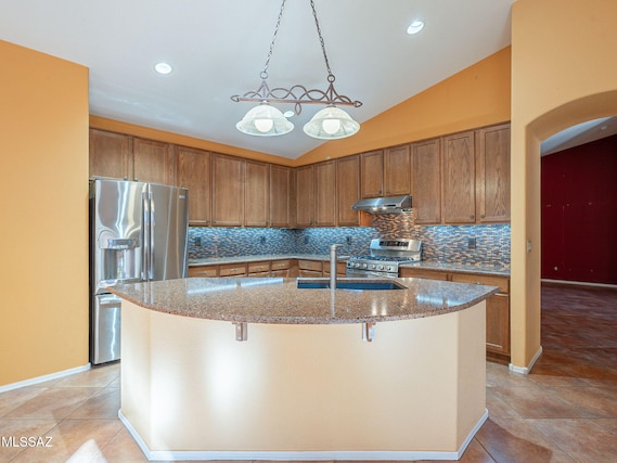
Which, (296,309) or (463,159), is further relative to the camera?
(463,159)

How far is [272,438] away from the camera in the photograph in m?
1.86

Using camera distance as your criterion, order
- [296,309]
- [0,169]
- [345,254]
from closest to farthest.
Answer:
[296,309] → [0,169] → [345,254]

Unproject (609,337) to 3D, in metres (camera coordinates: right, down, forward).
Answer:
(3.67, 1.29, 4.11)

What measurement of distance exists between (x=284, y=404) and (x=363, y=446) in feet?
1.62

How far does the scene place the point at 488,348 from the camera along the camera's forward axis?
11.1 ft

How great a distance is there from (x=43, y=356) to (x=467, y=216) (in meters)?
4.38

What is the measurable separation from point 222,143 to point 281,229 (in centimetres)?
174

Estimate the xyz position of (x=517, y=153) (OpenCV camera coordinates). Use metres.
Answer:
(1.89, -0.71, 3.05)

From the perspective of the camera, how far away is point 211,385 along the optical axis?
1.87 metres

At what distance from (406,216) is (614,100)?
7.61ft

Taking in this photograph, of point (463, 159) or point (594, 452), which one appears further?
point (463, 159)

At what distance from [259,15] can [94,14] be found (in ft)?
4.12

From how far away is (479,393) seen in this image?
2.20 metres

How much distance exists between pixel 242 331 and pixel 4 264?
2.30 meters

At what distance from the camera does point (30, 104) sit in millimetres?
2828

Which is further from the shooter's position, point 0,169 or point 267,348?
point 0,169

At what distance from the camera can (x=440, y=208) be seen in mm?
4022

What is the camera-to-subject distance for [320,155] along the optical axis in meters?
5.45

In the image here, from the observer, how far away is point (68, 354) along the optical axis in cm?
302

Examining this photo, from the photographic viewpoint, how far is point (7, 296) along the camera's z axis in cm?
270

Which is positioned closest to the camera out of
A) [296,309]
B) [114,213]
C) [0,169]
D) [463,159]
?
[296,309]

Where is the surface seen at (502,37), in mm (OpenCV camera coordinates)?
(2035, -2036, 3529)
